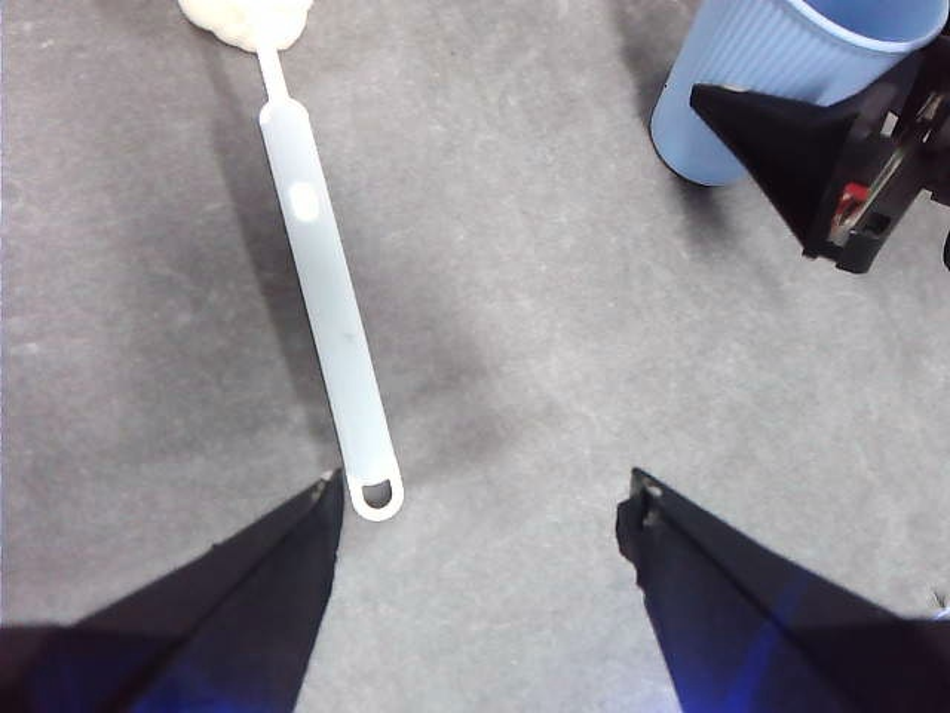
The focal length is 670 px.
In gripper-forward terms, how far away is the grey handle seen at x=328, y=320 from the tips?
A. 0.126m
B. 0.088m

A. 0.126m

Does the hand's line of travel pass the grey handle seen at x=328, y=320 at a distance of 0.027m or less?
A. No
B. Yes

A. No

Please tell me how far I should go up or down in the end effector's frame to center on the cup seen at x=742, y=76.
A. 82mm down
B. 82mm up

B. 82mm up

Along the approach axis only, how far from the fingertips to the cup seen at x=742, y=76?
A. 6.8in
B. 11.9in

A. 6.8in

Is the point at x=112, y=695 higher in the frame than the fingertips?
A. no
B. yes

A. no

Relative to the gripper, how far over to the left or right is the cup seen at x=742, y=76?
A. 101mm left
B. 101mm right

B. 101mm right

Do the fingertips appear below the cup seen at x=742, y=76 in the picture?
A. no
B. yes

B. yes

